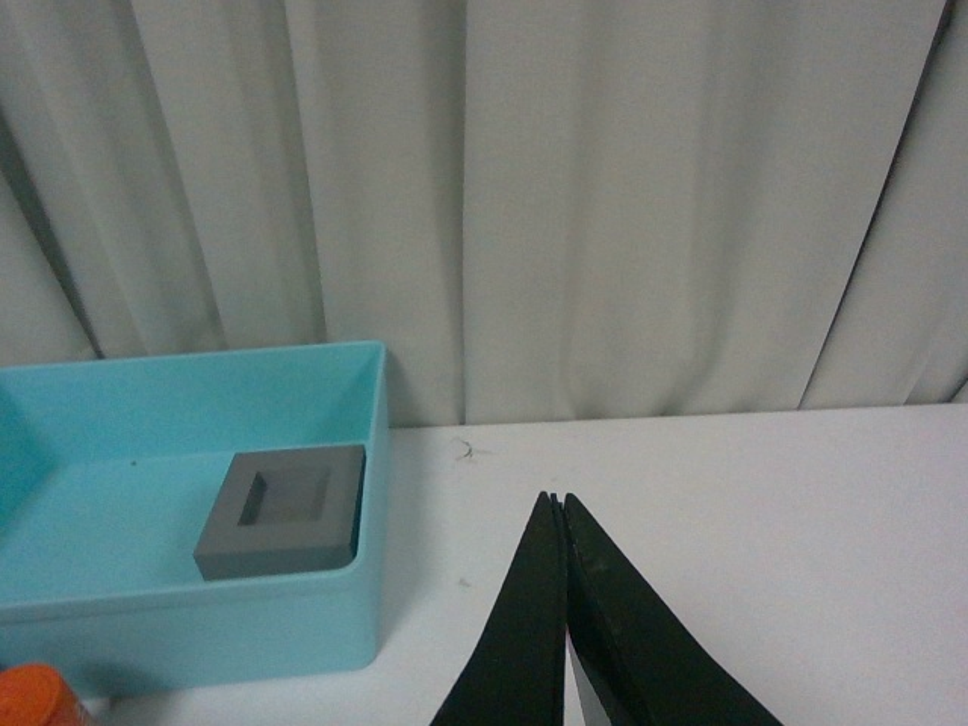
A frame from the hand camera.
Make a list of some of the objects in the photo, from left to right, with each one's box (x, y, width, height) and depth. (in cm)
light blue plastic bin: [0, 342, 389, 354], 52.6 cm
white curtain: [0, 0, 968, 424], 43.7 cm
gray rectangular block: [194, 445, 171, 134], 38.5 cm

